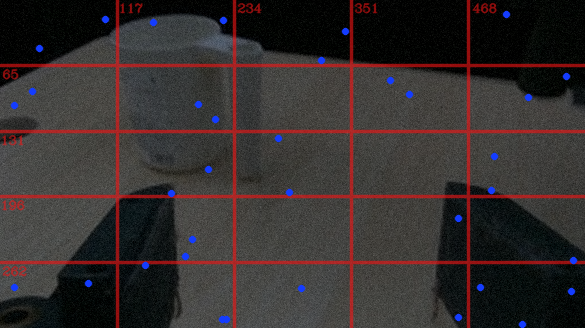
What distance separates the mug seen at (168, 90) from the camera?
About 330 mm.
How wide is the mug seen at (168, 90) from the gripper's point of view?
About 92 mm.
